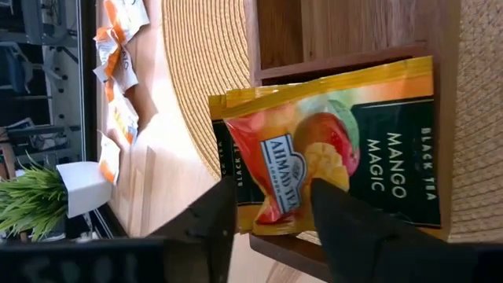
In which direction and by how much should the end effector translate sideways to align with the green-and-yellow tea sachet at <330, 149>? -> right by 2.0 centimetres
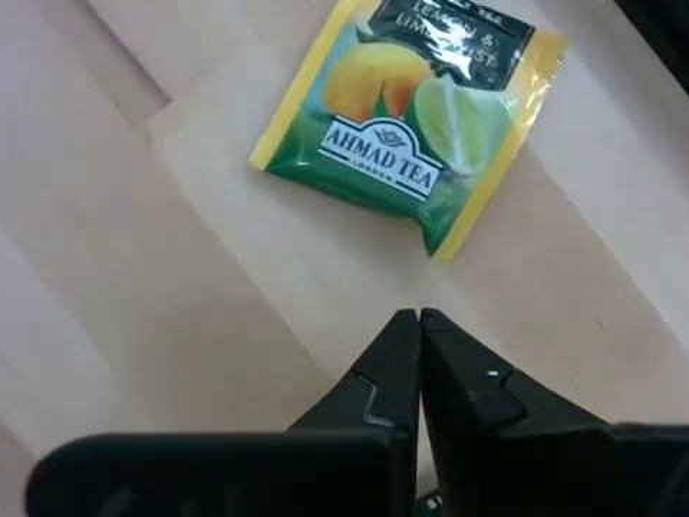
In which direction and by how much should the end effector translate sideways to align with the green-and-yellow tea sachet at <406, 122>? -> left by 0.4 centimetres
